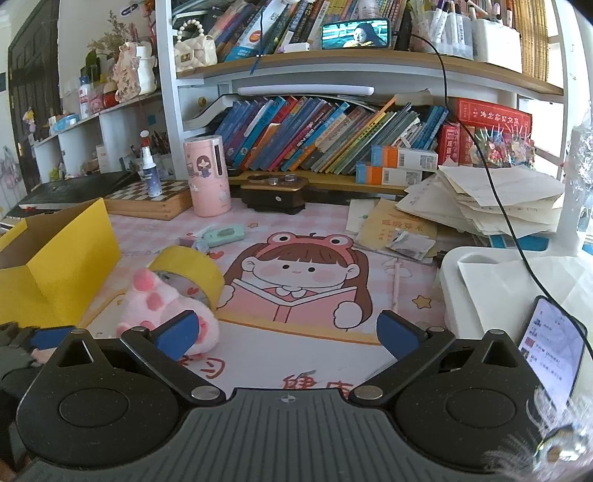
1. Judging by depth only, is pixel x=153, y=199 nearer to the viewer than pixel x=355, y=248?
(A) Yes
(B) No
(B)
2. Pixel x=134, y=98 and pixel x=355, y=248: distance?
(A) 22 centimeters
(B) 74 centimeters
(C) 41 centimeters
(B)
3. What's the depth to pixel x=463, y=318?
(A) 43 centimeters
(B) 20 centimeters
(B)
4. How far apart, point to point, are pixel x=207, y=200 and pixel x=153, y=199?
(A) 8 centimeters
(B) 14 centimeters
(B)
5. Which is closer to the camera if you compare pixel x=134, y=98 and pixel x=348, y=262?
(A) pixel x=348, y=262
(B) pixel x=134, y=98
(A)
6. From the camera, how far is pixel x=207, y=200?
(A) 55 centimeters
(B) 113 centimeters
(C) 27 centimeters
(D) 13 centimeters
(A)
